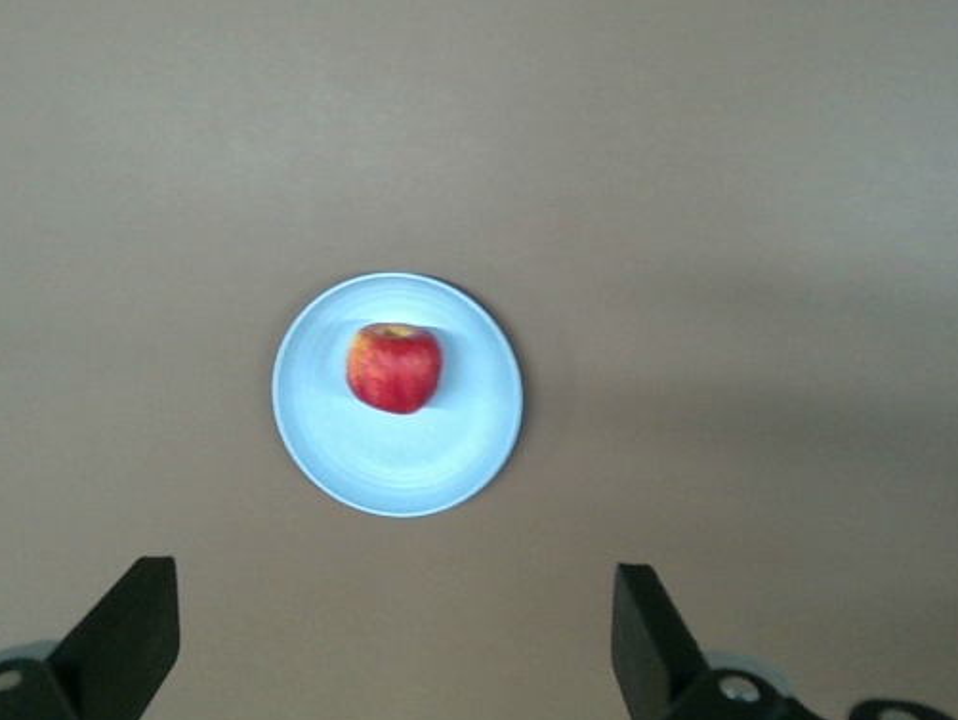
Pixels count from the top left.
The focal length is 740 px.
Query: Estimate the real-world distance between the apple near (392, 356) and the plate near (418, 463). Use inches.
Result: Approx. 4.7 in
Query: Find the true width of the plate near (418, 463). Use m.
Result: Approx. 0.201 m
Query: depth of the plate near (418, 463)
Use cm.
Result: Approx. 61.3 cm
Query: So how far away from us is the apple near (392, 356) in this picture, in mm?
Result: Approx. 537 mm
